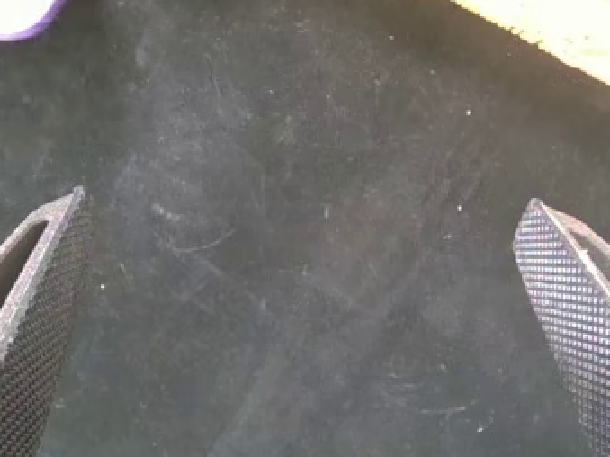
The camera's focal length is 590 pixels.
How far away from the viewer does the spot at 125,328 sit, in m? The spot at 125,328 sits about 0.265 meters away.
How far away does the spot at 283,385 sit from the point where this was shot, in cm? 25.5 centimeters from the camera.
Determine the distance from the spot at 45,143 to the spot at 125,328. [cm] About 9.7 centimeters, straight-line.
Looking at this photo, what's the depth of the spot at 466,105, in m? Approximately 0.251 meters.
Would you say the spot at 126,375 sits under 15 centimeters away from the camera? No
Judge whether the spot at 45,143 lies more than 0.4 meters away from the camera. No
